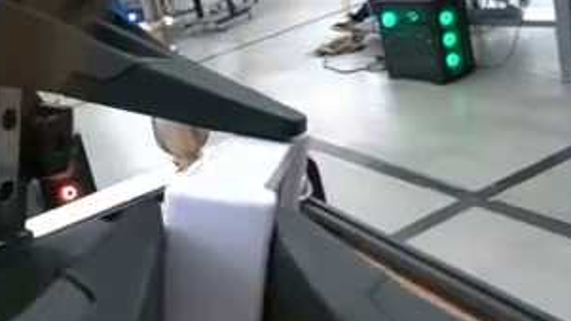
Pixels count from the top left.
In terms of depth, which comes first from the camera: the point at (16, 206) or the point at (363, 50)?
point at (16, 206)
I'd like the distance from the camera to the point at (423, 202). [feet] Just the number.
8.0
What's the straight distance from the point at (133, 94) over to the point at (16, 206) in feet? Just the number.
0.2
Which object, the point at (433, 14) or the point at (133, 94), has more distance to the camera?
point at (433, 14)
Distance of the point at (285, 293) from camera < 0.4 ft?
Yes
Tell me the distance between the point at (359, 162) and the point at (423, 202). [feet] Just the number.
1.7
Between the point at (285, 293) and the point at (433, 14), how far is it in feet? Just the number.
11.9
